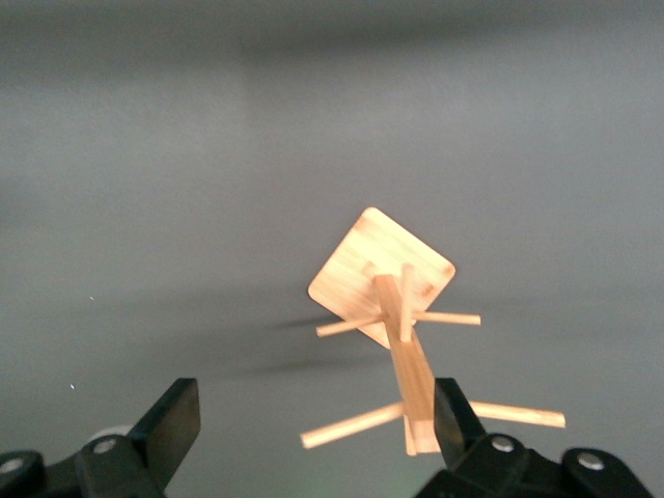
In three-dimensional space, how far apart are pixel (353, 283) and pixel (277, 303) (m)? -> 0.12 metres
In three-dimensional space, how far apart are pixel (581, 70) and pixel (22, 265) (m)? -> 0.83 metres
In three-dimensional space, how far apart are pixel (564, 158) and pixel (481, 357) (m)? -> 0.31 metres
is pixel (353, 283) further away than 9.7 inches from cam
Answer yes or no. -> yes
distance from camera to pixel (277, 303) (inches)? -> 24 inches
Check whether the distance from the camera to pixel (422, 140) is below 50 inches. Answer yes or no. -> yes
